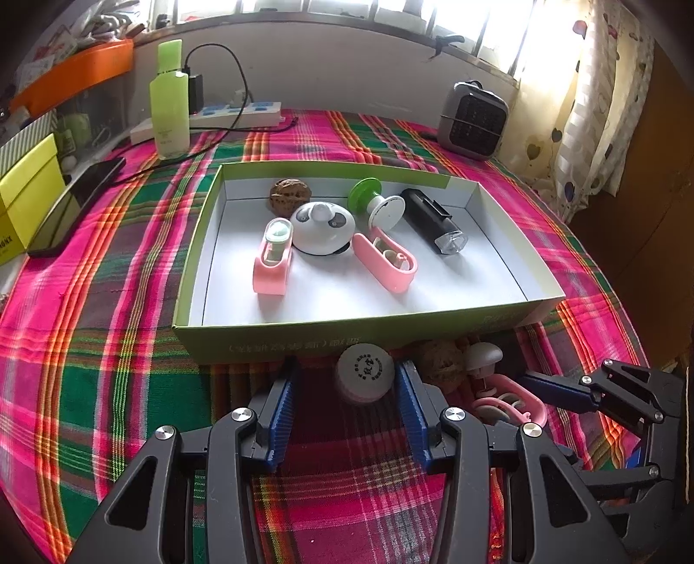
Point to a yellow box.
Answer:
(26,200)

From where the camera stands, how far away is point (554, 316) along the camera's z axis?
7.25 inches

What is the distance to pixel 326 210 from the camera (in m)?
0.165

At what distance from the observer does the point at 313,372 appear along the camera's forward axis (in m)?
0.128

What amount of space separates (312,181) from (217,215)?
81 mm

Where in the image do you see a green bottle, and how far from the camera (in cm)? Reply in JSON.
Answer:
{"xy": [169, 117], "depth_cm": 20.3}

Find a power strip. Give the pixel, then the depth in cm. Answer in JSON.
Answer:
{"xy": [231, 113], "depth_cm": 29.7}

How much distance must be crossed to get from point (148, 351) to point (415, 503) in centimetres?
15.7

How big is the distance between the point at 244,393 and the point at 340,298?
7.6cm

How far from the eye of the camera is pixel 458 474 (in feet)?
0.170

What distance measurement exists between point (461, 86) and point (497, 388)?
0.437 meters

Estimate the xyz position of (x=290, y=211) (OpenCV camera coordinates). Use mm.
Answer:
(-41, -60, 183)

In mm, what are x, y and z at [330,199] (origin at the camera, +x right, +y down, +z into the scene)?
(-14, -80, 215)

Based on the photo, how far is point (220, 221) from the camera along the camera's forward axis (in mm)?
179

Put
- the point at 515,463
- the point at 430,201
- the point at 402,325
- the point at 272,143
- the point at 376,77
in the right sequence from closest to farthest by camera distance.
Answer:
the point at 515,463, the point at 402,325, the point at 430,201, the point at 272,143, the point at 376,77

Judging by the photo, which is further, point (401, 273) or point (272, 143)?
point (272, 143)

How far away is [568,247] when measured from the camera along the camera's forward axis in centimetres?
27.9

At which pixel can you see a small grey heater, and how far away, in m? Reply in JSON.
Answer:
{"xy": [473, 117], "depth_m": 0.331}

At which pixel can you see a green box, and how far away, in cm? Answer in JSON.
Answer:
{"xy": [304, 334], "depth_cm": 10.8}

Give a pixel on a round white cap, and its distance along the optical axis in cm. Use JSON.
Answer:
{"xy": [365, 373], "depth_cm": 11.6}

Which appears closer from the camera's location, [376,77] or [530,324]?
[530,324]

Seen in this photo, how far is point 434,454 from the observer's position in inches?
2.51

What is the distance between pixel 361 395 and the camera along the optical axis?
0.363ft
